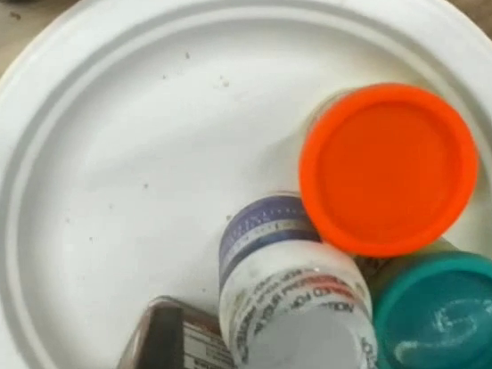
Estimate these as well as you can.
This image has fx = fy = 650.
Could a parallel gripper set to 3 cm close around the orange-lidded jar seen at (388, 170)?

no

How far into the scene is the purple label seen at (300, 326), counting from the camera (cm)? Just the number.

17.2

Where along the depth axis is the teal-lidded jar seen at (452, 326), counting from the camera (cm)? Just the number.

20.8

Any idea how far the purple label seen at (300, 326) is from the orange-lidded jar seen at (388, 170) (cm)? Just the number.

5.4

